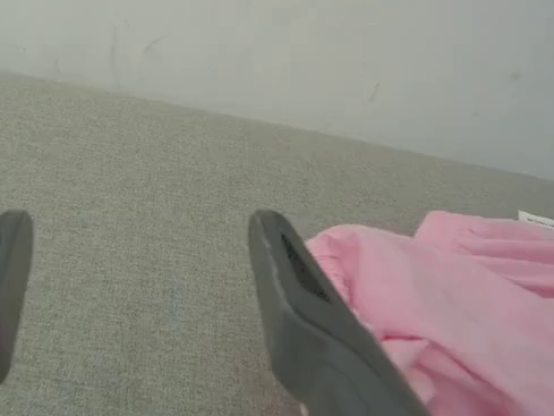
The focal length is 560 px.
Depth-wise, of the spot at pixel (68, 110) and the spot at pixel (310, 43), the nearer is the spot at pixel (68, 110).
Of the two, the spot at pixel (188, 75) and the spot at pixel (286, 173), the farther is the spot at pixel (188, 75).
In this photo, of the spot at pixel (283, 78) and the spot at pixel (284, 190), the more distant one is the spot at pixel (283, 78).
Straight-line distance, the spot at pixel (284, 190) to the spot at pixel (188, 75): 10.5 in.
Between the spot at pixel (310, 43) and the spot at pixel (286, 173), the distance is 9.3 in.
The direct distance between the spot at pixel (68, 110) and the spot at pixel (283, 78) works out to 10.4 in.
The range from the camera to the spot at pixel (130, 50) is 21.2 in.
